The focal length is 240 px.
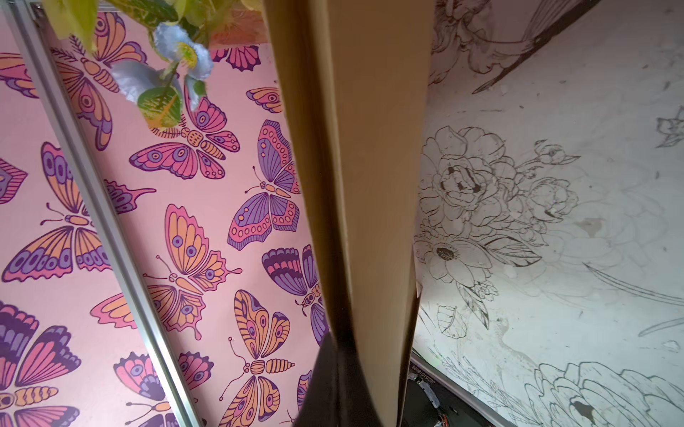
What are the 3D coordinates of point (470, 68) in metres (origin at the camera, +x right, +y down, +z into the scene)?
(0.108, -0.105, 0.192)

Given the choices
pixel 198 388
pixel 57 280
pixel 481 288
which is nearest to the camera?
pixel 481 288

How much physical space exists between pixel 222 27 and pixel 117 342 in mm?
557

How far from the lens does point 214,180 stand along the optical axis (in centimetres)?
53.2

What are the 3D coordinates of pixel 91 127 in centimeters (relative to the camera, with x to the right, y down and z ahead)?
(-45.1, -14.0, 44.1)

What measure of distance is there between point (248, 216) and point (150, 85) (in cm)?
35.4

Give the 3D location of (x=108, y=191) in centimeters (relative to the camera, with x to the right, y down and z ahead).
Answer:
(-42.2, -3.0, 44.4)

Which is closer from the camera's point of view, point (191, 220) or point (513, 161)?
point (513, 161)

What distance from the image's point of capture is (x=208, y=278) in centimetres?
52.7

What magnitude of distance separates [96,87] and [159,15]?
0.381m

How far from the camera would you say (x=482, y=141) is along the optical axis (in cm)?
20.2

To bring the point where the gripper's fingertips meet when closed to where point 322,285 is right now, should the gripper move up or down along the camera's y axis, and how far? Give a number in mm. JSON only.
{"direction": "up", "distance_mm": 27}

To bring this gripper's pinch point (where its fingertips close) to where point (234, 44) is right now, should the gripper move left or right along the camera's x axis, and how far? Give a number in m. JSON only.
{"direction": "left", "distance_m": 0.112}

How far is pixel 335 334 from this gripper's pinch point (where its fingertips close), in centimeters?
0.9

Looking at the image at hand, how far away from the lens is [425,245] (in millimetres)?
297

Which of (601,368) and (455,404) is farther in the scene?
(455,404)

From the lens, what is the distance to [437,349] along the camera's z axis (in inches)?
13.42

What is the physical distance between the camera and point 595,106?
14.1 cm

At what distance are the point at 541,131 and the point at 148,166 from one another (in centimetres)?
60.4

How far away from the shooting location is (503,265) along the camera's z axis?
0.220m

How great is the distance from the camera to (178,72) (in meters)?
0.245

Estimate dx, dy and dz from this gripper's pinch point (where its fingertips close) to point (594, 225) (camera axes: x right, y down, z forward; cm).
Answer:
(16.9, -4.1, 6.2)

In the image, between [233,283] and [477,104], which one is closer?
[477,104]

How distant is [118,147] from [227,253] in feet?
0.911

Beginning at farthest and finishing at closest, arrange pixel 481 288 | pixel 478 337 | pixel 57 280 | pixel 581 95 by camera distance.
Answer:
pixel 57 280 → pixel 478 337 → pixel 481 288 → pixel 581 95

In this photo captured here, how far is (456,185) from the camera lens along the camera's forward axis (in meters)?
0.234

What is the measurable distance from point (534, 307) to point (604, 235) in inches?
3.25
